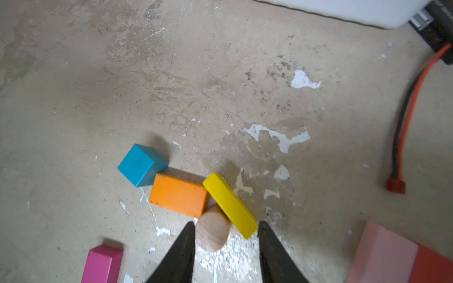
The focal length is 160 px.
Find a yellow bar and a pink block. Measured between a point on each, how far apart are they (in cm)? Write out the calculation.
Yellow bar: at (229, 204), depth: about 13.9 cm
Pink block: at (382, 252), depth: about 12.6 cm
Difference in the image plane: about 12.5 cm
Depth difference = 13.9 - 12.6 = 1.3 cm
Straight-line distance = sqrt(difference in the image plane^2 + depth difference^2) = sqrt(12.5^2 + 1.3^2) = 12.6 cm
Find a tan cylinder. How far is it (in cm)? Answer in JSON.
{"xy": [211, 233], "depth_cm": 13.6}
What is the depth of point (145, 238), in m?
0.17
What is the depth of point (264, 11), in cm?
19.9
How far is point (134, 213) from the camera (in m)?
0.18
